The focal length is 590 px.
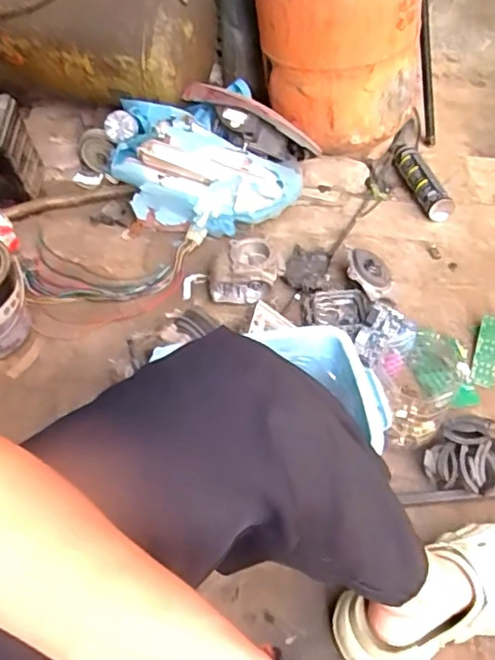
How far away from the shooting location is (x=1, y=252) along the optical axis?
925 millimetres

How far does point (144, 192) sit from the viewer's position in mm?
1091

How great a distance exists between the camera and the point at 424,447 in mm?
816

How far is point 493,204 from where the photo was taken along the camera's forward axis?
3.801ft

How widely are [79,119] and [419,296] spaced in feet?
3.19

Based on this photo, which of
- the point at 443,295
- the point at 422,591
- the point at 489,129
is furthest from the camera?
the point at 489,129

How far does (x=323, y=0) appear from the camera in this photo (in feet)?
3.18

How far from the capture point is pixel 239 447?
382 millimetres

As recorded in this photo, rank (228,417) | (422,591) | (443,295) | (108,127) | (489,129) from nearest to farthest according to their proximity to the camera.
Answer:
(228,417), (422,591), (443,295), (108,127), (489,129)

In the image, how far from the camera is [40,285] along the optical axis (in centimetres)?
107.5

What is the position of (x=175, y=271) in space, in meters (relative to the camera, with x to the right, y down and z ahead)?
(-0.135, -0.110, 1.085)

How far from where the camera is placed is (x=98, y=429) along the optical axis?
399 millimetres

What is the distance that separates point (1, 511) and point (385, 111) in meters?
1.06

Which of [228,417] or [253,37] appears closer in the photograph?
[228,417]

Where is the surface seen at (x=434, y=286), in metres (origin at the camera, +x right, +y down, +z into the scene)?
(0.329, -0.079, 1.044)

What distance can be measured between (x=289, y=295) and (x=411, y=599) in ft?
1.76

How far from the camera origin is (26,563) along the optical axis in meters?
0.32

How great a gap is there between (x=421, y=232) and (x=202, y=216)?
0.42 metres

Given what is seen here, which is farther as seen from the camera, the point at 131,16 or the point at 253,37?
the point at 253,37

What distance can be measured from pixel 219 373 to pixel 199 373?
1.4cm

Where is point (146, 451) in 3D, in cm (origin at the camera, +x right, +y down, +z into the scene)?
(-6.6, 7.9, 39.3)

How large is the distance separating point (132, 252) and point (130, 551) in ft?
2.76

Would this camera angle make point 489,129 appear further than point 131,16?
Yes
